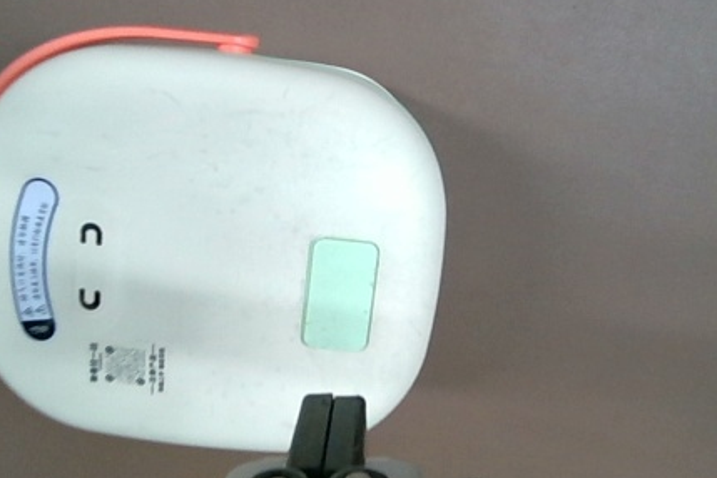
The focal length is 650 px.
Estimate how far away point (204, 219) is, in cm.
23.5
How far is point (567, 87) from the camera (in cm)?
40.5
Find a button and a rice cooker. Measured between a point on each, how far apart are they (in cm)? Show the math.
Button: pixel (341, 293), depth ≈ 24.3 cm
Rice cooker: pixel (198, 243), depth ≈ 23.7 cm
Gap in the image plane ≈ 5.6 cm
Depth gap = 24.3 - 23.7 = 0.6 cm
Distance = √(gap in the image plane² + depth gap²) = √(5.6² + 0.6²) = 5.6 cm
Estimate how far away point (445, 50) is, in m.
0.401
